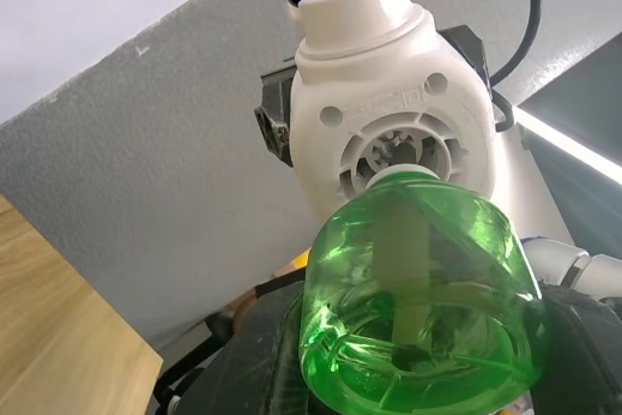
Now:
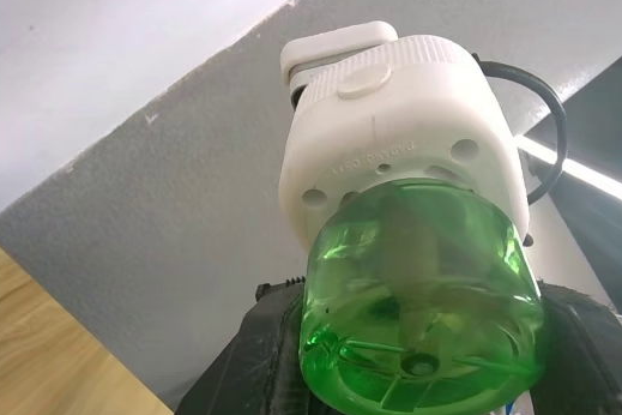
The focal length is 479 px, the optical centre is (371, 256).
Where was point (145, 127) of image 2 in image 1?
[135, 59]
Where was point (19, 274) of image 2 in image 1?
[0, 201]
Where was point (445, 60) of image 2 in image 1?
moved
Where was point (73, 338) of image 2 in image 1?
[56, 271]
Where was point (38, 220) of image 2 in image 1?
[20, 151]
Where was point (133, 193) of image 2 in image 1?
[121, 130]
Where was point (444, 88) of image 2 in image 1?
moved
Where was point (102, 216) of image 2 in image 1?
[87, 152]
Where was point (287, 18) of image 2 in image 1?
out of view
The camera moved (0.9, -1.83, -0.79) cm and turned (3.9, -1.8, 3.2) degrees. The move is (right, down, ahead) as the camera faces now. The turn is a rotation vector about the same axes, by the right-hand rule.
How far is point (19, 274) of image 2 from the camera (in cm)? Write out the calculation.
In image 1: (0, 201)
Lens distortion: small
With the camera's turn undone = (0, 201) rotated by (-3.9, 1.8, -3.2) degrees = (23, 254)
Shift in y = 254 − 274 = -20 px
Pixels from centre = 254 − 256 = -2 px
Depth = (focal length × move down − pixels from centre × move ahead) ÷ shift = (479 × (-1.83) − (-2) × (-0.79)) ÷ (-20) = (-876.57 − 1.58) ÷ (-20) = -878.15 ÷ (-20) = 43.9 cm
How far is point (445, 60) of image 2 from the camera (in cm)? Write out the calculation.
In image 1: it moved, so can't triangulate
Estimated depth ≈ 10.6 cm
